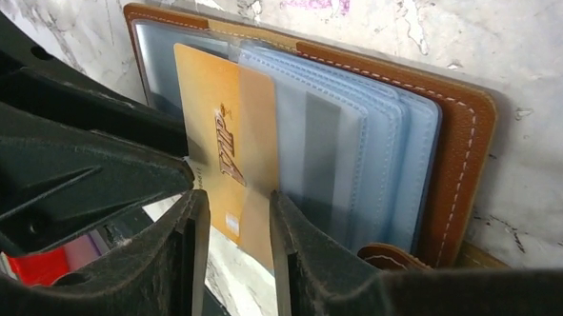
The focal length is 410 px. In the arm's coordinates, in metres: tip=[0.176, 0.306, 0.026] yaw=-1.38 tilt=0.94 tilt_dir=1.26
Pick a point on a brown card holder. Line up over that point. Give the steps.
Brown card holder: pixel (466, 103)
Spot straight below the gripper: (256, 190)
Offset right in the image ≈ 0.065 m
Offset up in the image ≈ 0.054 m
Image right, in the arm's axes = (cos(yaw), sin(yaw)) = (cos(-1.38), sin(-1.38)) = (0.190, -0.982)
Image up, in the arm's axes = (-sin(yaw), cos(yaw)) = (0.982, 0.190)
Move = offset right × image right + offset up × image up = 0.065 × (0.190, -0.982) + 0.054 × (0.982, 0.190) = (0.065, -0.054) m
Goal = tip + move = (0.176, 0.306) + (0.065, -0.054) = (0.241, 0.252) m
Length of the move = √(0.065² + (-0.054)²) = 0.085 m
Lined up before the move (within 0.02 m)? 0.085 ≥ 0.02, so no
